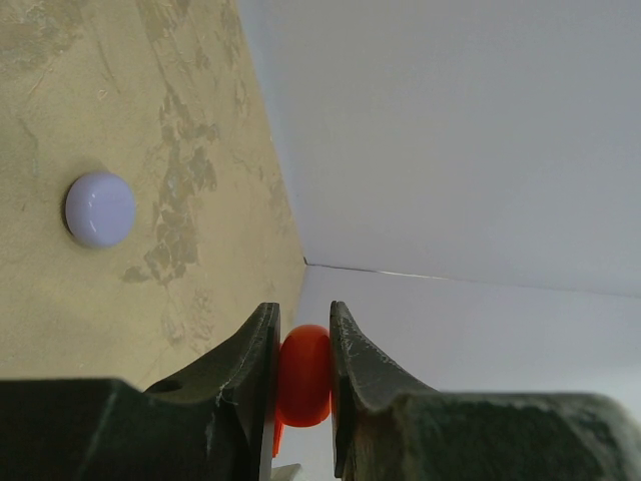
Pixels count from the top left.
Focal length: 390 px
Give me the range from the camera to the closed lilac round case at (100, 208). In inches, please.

~9.5 inches

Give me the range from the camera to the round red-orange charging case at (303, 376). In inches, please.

~5.1 inches

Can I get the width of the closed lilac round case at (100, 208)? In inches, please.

~1.8 inches

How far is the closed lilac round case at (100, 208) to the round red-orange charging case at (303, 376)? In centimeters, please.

~18.7 centimeters

